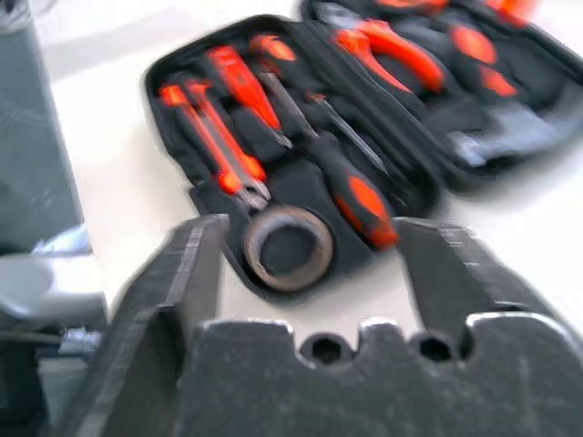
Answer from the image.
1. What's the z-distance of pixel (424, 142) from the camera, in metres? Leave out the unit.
0.238
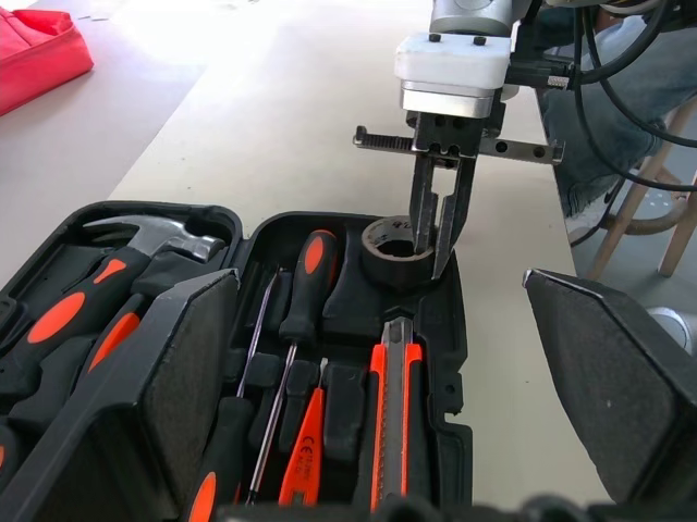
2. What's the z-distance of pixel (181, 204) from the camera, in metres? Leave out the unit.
0.320
